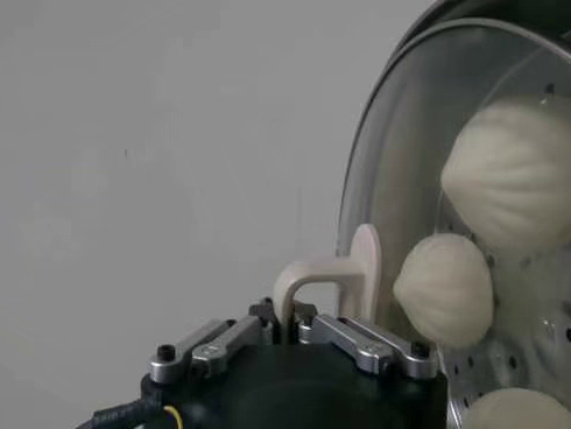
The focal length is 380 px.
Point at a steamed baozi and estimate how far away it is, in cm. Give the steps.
Location: (442, 290)
Endpoints: (408, 317), (487, 267)
Span in the image = √((487 - 408)² + (317 - 267)²) = 93 px
Physical span ≈ 6.0 cm
Distance from the camera = focal length · physical span / span in the image = 380 · 6.0 / 93 = 24.5 cm
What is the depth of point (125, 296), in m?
0.503
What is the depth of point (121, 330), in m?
0.510
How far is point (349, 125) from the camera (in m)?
0.473
